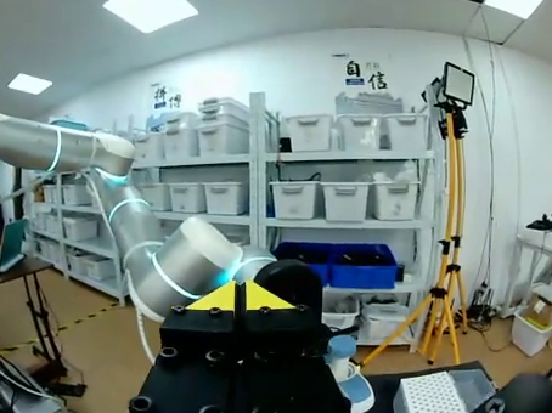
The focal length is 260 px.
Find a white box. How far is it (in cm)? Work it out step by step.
Pixel: (225, 197)
Edge pixels: (225, 182), (225, 214)
Size in the image = 214 - 182 = 32 px
Real size ≈ 22.6 cm
Distance from the camera = focal length * real size / size in the image = 260 * 22.6 / 32 = 183.6 cm
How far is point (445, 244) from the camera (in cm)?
109.6
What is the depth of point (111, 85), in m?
2.968
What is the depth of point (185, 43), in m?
2.307
